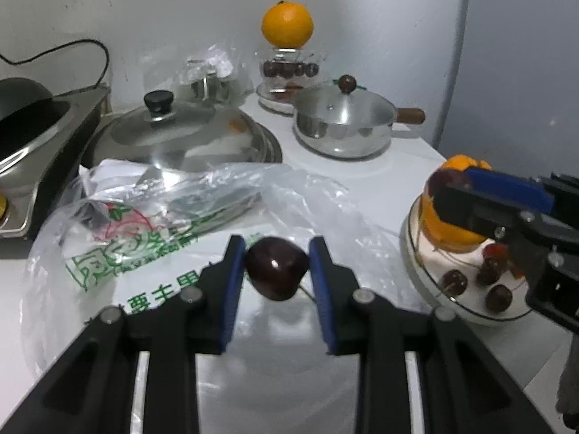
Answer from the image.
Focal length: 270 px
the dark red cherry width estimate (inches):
1.1
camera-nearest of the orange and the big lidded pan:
big lidded pan
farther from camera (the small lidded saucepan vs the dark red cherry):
small lidded saucepan
